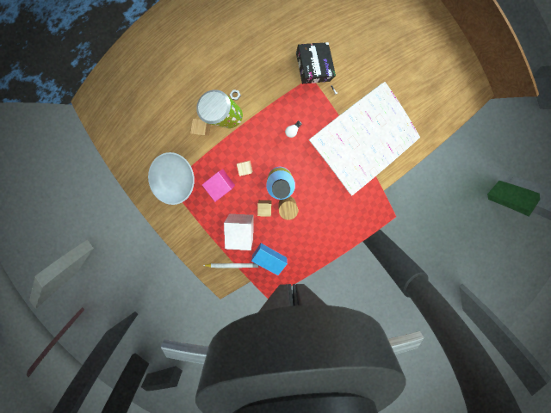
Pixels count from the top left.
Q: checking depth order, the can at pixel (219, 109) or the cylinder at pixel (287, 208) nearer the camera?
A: the can
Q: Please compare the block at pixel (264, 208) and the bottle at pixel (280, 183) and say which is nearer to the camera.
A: the bottle
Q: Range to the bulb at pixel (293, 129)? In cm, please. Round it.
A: 41 centimetres
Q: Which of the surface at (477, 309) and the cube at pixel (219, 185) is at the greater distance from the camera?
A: the surface at (477, 309)
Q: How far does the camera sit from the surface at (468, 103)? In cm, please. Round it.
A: 39 centimetres
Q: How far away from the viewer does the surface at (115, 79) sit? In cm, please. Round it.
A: 38 centimetres
